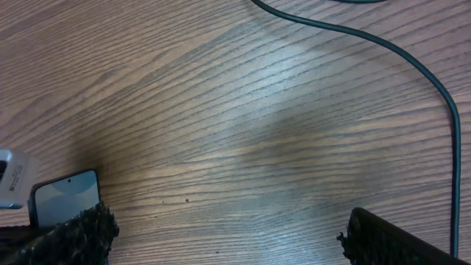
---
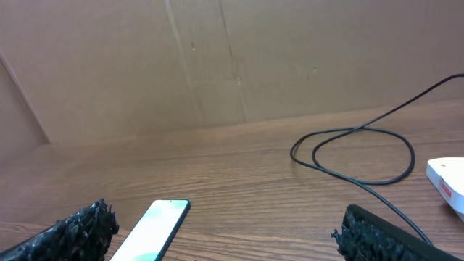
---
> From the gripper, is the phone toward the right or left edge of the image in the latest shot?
left
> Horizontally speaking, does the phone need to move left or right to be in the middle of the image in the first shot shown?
right
